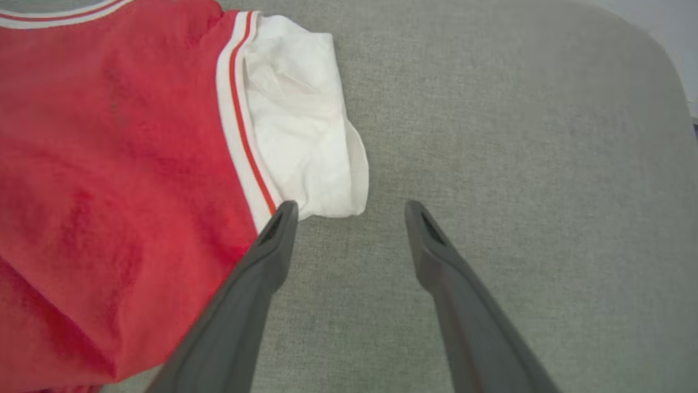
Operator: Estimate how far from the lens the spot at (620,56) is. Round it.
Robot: Somewhere near 0.23 m.
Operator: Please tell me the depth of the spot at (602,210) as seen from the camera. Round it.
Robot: The depth is 0.19 m.
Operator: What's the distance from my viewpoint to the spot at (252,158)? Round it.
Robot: 0.15 m or so.
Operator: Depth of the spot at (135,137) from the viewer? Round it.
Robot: That's 0.15 m.
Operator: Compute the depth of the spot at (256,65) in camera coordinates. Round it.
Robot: Somewhere near 0.16 m.
